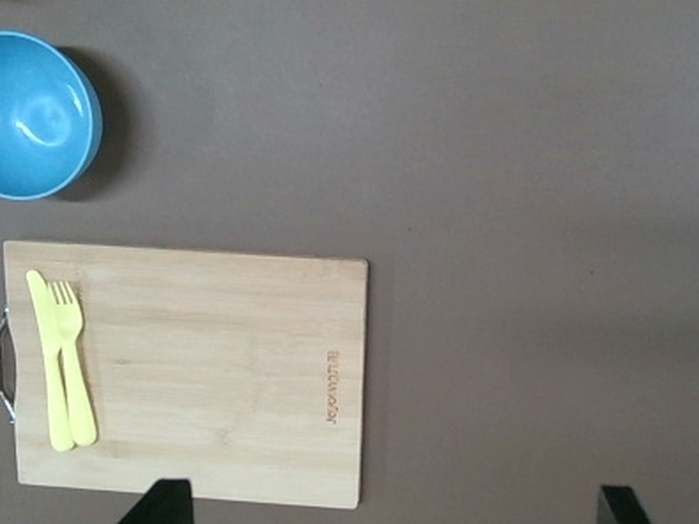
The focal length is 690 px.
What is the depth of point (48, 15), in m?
0.592
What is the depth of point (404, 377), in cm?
63.9
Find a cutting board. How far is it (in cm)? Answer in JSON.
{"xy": [223, 358], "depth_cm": 63.0}
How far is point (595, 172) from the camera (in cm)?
60.4
